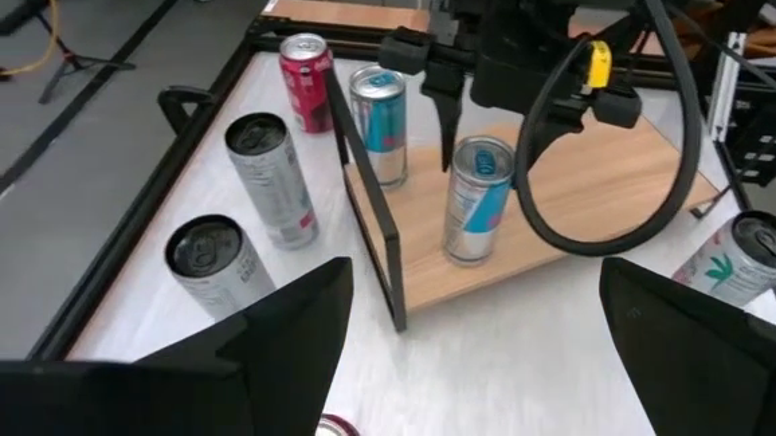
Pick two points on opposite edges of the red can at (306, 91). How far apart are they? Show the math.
Real span ≈ 12.7 cm
Edge pixels: (306, 34), (306, 130)
Span in the image = 130 - 34 = 96 px
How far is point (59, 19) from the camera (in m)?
2.335
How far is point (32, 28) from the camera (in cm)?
226.3
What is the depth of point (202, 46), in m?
2.237
